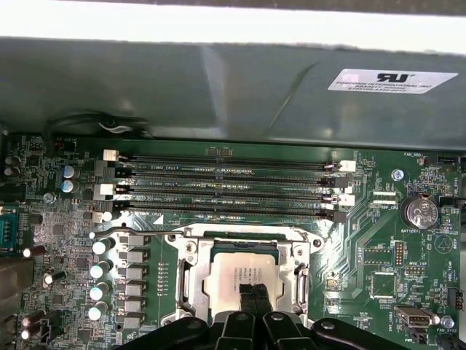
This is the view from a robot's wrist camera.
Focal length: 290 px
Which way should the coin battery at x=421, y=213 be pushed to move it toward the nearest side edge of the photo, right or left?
right
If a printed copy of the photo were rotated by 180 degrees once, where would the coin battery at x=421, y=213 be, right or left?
left
